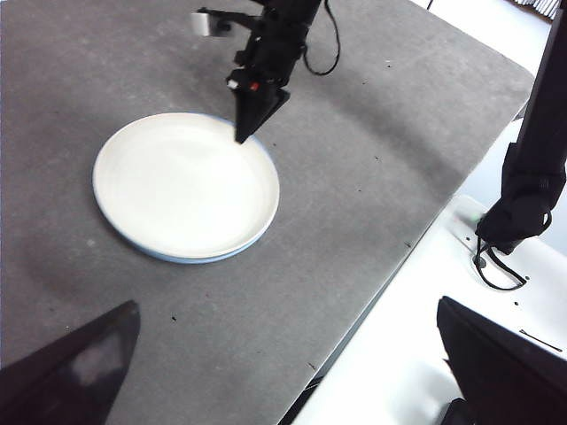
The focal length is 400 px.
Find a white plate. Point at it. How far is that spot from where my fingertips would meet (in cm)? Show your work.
Where the fingertips would meet: at (293, 309), depth ≈ 12.3 cm
White plate: at (191, 195), depth ≈ 51.9 cm
Forward = object depth - fingertip depth = 51.9 - 12.3 = 39.6 cm
Right of the fingertips ≈ -12.8 cm
Down from the fingertips ≈ -5.3 cm
Straight-line distance = √(forward² + right² + down²) = √(39.6² + (-12.8)² + (-5.3)²) = 42.0 cm
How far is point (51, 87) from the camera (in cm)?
59.6
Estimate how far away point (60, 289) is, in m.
0.432
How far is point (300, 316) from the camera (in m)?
0.469
